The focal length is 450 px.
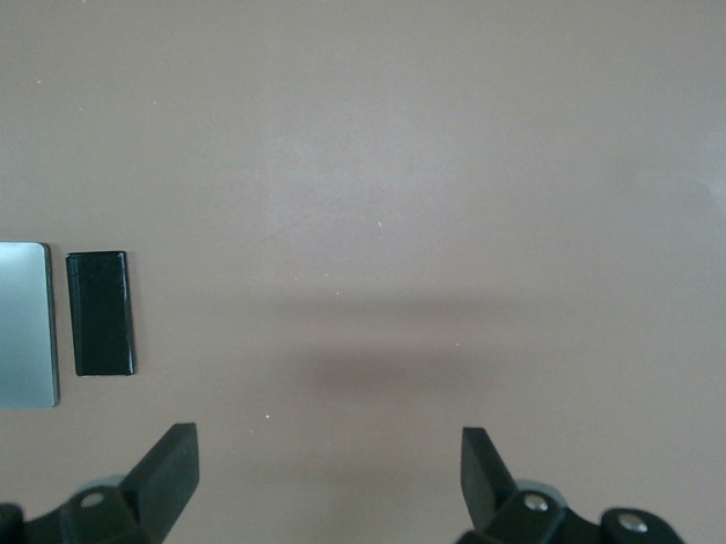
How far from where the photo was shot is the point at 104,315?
0.555 metres

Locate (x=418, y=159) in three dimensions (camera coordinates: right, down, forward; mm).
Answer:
(67, -136, 540)

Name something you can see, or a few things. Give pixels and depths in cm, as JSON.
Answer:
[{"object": "phone", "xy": [101, 313], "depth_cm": 55.4}]

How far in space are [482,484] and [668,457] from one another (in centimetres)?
61.0

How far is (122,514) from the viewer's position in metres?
0.104

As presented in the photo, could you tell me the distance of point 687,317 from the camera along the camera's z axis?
0.557 m

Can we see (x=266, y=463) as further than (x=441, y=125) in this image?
Yes

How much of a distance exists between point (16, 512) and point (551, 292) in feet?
1.801

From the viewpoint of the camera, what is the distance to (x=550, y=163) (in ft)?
1.770

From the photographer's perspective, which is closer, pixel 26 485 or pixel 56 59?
pixel 56 59

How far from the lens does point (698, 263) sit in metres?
0.550

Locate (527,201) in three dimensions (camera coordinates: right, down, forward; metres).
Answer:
(0.200, -0.085, 0.544)

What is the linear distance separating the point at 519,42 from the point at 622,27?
0.122 metres

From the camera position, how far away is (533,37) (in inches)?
20.69

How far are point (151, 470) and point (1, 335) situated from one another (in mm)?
586

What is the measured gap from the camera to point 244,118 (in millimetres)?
536

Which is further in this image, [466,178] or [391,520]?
[391,520]

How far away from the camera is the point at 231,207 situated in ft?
1.793
